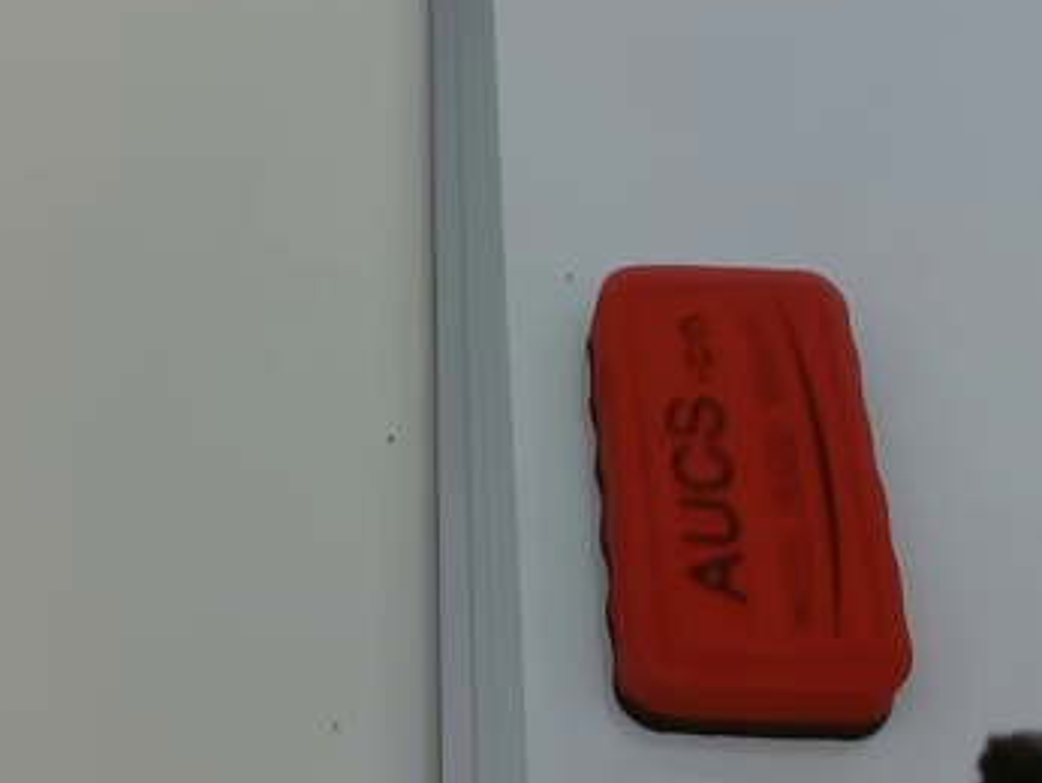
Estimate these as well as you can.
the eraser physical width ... 59 millimeters.
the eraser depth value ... 386 millimeters.
